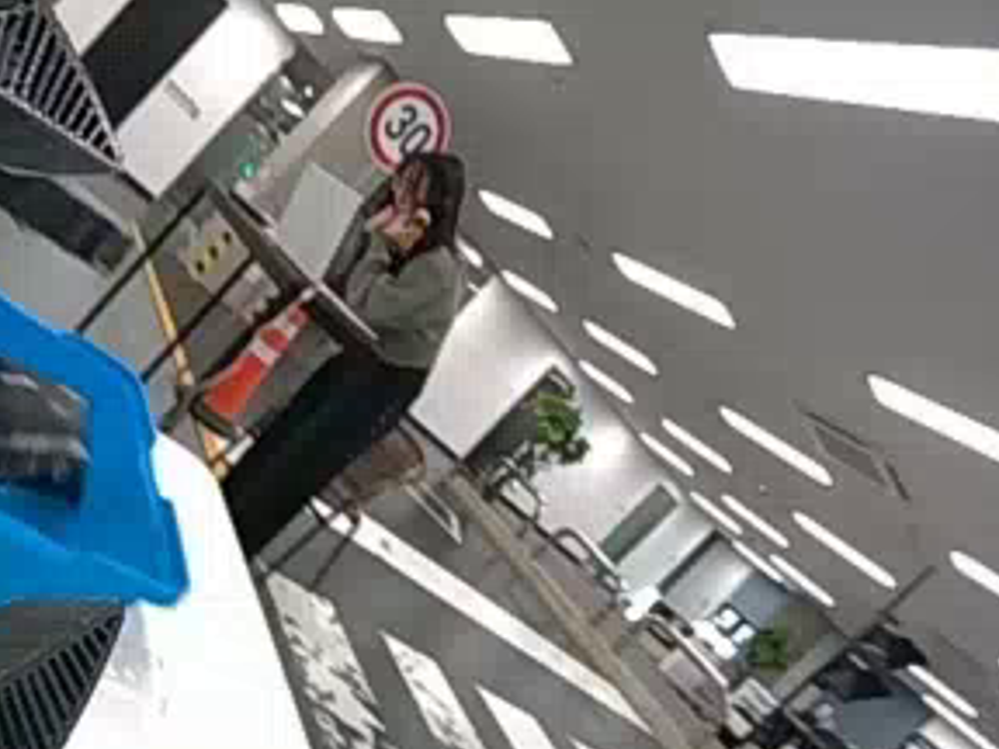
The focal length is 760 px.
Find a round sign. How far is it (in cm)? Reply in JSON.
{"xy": [407, 130], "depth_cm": 371.8}
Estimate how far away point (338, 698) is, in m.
2.421
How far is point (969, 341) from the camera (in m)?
3.201
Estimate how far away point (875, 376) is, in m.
3.989
